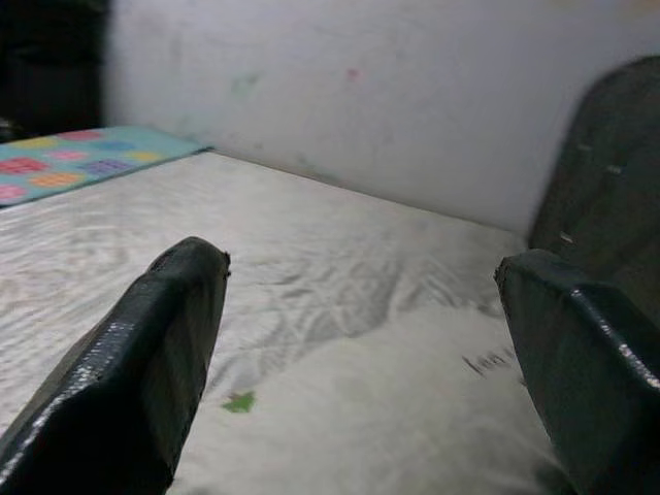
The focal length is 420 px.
The spot at (589, 208) sits 33 inches from the camera.
Of the spot at (174, 288) and the pillow @ (392, 423), the one sitting further away is the pillow @ (392, 423).
Between the spot at (589, 180) and the spot at (208, 351), the one closer to the camera is the spot at (208, 351).
From the pillow @ (392, 423) to the spot at (589, 180) it is 30 inches.
